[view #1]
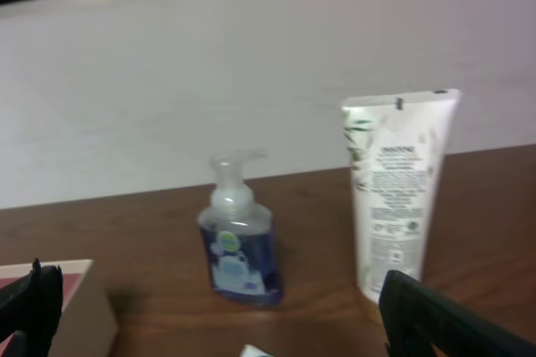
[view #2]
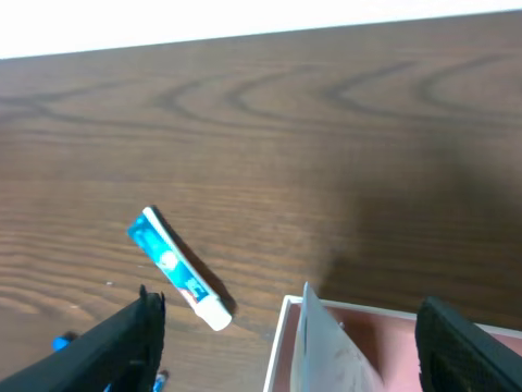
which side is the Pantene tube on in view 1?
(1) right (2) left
1
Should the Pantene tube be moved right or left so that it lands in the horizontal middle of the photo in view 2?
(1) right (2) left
1
